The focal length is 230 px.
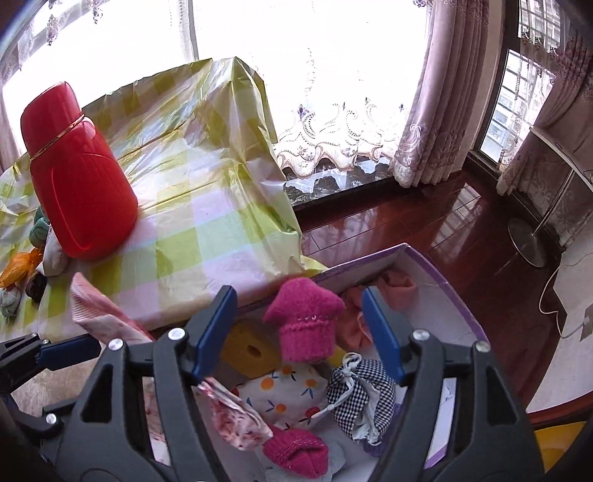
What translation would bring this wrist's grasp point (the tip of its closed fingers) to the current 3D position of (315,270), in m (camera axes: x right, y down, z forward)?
(0.015, 0.006, 0.110)

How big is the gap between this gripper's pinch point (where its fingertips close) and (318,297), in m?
0.053

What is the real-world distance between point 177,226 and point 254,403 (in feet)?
0.765

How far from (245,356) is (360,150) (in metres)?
1.114

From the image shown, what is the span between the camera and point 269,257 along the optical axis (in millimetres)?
225

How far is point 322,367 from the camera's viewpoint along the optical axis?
0.244m

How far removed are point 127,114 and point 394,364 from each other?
734 millimetres

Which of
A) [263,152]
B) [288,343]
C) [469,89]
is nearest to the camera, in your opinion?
[288,343]

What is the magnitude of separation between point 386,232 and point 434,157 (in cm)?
49.7

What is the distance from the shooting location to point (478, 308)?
0.755 meters

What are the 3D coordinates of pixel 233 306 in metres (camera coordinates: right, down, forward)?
(-0.034, 0.039, 0.107)

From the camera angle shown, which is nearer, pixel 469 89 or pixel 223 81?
pixel 223 81

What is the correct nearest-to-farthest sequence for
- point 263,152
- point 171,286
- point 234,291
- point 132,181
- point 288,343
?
point 234,291 < point 288,343 < point 171,286 < point 263,152 < point 132,181

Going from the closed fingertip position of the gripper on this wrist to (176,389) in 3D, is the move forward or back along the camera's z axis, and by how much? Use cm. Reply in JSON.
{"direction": "back", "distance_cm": 8.2}

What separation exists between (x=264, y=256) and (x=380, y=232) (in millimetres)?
937

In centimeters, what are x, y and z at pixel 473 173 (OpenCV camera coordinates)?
(143.7, -47.1, 144.6)

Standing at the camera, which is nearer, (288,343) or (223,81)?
(288,343)

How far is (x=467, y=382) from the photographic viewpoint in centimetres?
5.0

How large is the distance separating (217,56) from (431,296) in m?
0.822

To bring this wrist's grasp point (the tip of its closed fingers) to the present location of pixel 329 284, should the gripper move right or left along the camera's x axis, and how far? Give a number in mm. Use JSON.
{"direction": "right", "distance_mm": 33}

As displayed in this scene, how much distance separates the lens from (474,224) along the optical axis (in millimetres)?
1079

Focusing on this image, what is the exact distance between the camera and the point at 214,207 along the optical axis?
0.275 metres

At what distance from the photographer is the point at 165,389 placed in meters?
0.045

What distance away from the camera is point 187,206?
0.278m

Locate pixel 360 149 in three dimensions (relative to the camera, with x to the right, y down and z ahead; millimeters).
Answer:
(312, -421, 1106)

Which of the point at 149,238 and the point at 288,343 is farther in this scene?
the point at 149,238

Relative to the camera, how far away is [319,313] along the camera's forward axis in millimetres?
173
